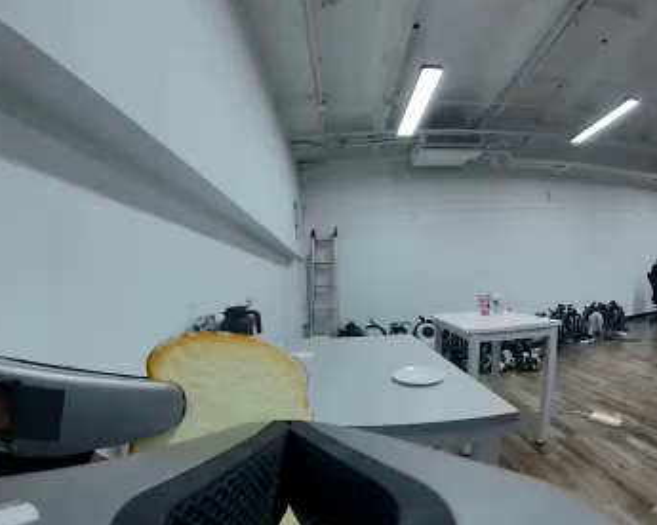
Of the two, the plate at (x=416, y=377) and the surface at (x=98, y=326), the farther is the plate at (x=416, y=377).
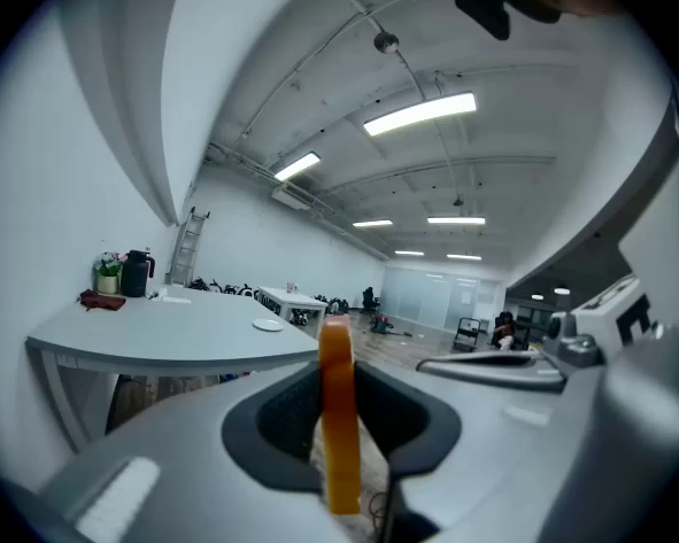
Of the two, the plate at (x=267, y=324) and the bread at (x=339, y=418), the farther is the plate.
